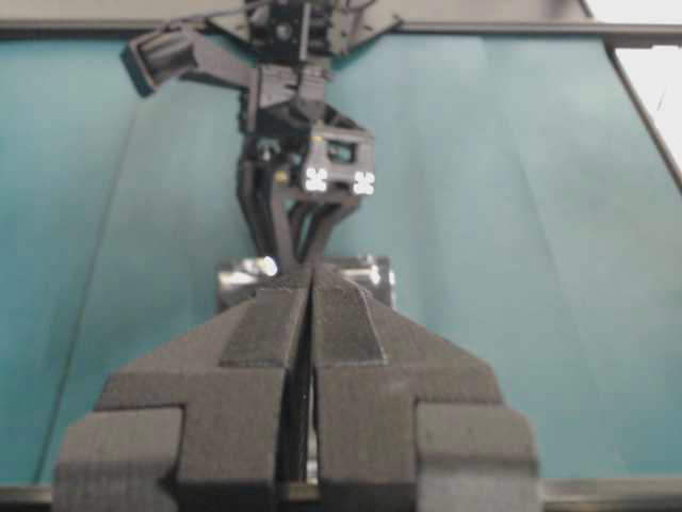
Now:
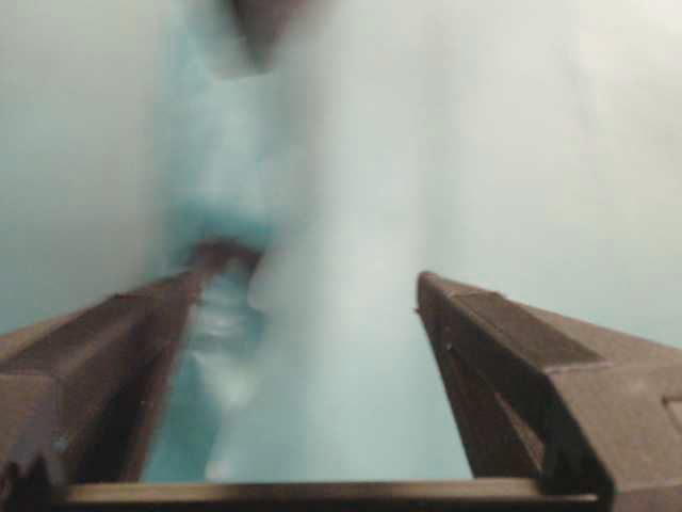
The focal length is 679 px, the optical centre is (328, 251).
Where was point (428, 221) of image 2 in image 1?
[424, 301]
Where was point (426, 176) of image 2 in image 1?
[420, 272]
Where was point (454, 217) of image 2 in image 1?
[440, 296]
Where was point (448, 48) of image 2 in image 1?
[429, 180]
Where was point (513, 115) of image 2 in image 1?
[477, 219]
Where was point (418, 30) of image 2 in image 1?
[408, 171]
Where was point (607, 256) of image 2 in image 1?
[545, 304]
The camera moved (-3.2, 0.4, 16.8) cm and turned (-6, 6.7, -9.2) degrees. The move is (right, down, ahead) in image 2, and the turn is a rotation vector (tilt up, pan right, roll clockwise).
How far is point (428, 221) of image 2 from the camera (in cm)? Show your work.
In image 1: (424, 301)
Lens distortion: small
Corrected for the turn = (424, 301) rotated by (6, -6.7, 9.2) degrees = (341, 238)
Shift in x = 341 - 428 = -87 px
Pixels from centre = 341 - 328 = 13 px
Depth = (focal length · move right - pixels from centre · move ahead) / shift = (679 · (-3.2) - 13 · 16.8) / (-87) = (-2172.8 - 218.4) / (-87) = -2391.2 / (-87) = 27.5 cm
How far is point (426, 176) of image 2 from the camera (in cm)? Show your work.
In image 1: (420, 272)
Lens distortion: small
Corrected for the turn = (420, 272) rotated by (6, -6.7, 9.2) degrees = (342, 209)
Shift in x = 342 - 426 = -84 px
Pixels from centre = 342 - 328 = 14 px
Depth = (focal length · move right - pixels from centre · move ahead) / shift = (679 · (-3.2) - 14 · 16.8) / (-84) = (-2172.8 - 235.2) / (-84) = -2408 / (-84) = 28.7 cm
